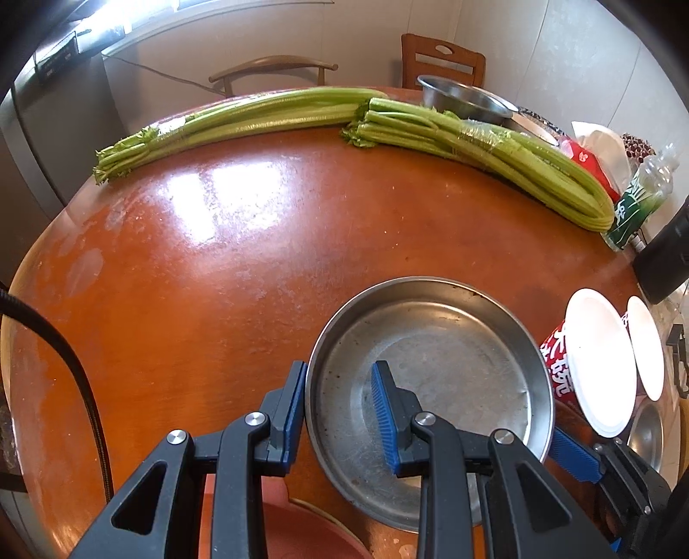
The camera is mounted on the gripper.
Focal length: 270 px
Query: How far back from the lens is point [334, 471]? In millimetres, please. A rough figure will do.
Result: approximately 98 mm
Query: How far back from the lens is point [181, 171]? In millimetres, please. A rough figure will do.
Result: approximately 235 mm
Query: How far back from the lens is point [349, 510]? In millimetres, please. A rough figure will do.
Result: approximately 112 mm
Query: How far back from the lens is point [387, 323]? In millimetres, please. A rough figure will do.
Result: approximately 155 mm
Query: How far back from the lens is point [255, 168]? In millimetres, please. A rough figure will do.
Result: approximately 237 mm
Query: How far back from the lens is point [175, 411]? In millimetres, please. A rough figure will do.
Result: approximately 128 mm
